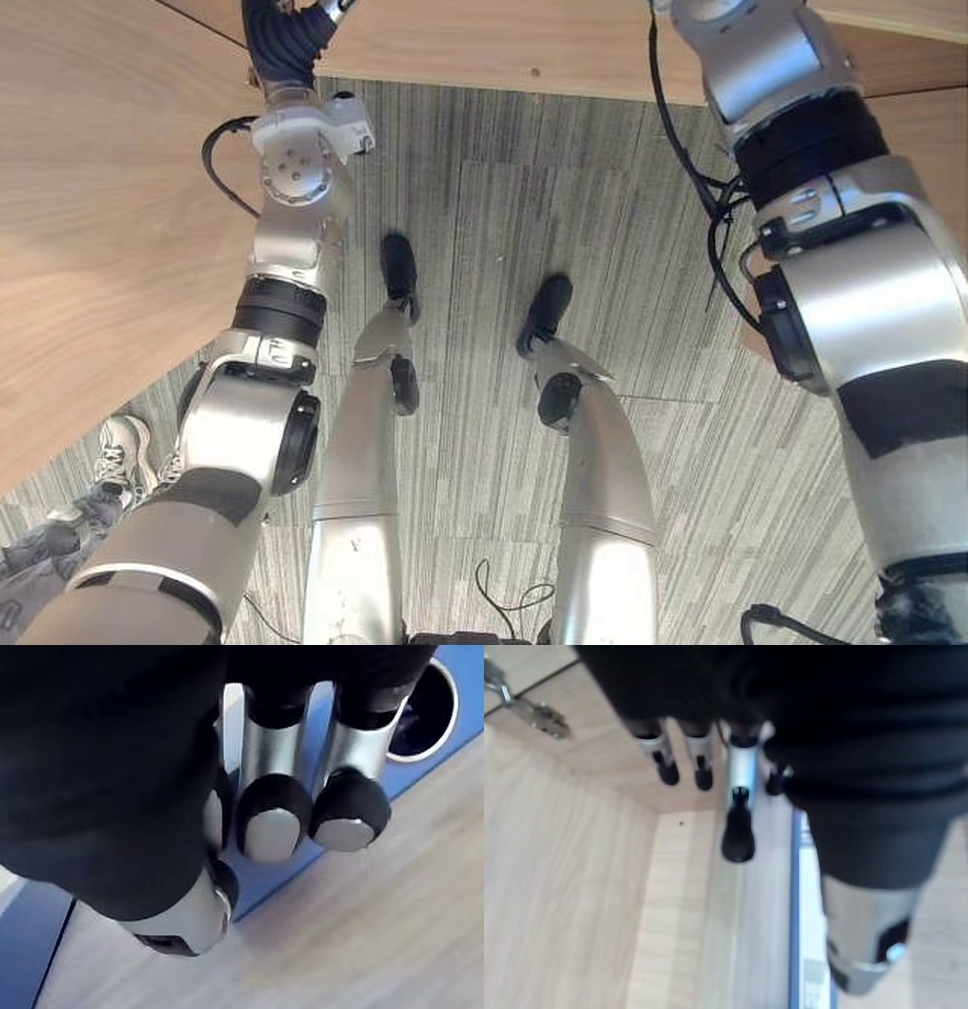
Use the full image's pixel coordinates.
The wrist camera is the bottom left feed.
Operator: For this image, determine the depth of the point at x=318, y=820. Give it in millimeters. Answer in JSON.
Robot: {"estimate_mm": 120}
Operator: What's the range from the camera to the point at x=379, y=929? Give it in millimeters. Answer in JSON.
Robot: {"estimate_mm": 111}
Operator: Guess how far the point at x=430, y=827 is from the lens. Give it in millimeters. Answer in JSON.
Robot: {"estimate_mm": 138}
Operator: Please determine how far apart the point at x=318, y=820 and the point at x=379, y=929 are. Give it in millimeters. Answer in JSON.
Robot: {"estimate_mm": 34}
